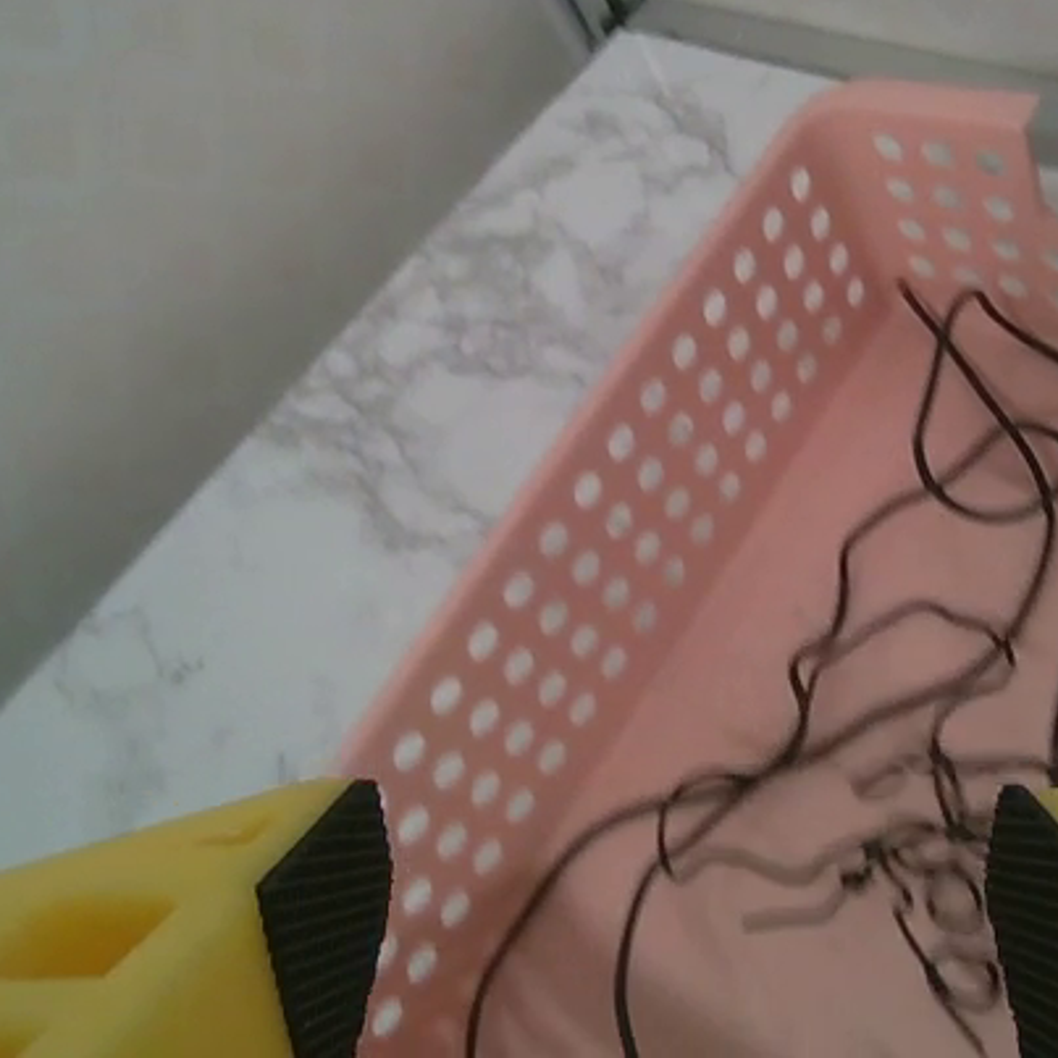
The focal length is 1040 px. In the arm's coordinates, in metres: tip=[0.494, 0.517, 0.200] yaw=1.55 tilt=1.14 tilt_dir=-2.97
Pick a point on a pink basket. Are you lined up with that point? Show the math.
Pink basket: pixel (631, 560)
Spot straight below the gripper: (1002, 1054)
Gap right in the picture ≈ -0.069 m
Gap up in the picture ≈ 0.114 m
Picture right, in the arm's axes = (cos(yaw), sin(yaw)) = (cos(1.55), sin(1.55)) = (0.021, 1.000)
Picture up, in the arm's axes = (-sin(yaw), cos(yaw)) = (-1.000, 0.021)
Move = gap right × picture right + gap up × picture up = -0.069 × (0.021, 1.000) + 0.114 × (-1.000, 0.021) = (-0.115, -0.067) m
New position = tip + move = (0.494, 0.517) + (-0.115, -0.067) = (0.379, 0.450) m
Distance to move = √((-0.115)² + (-0.067)²) = 0.133 m
Lined up (within 0.02 m)? 0.133 ≥ 0.02, so no
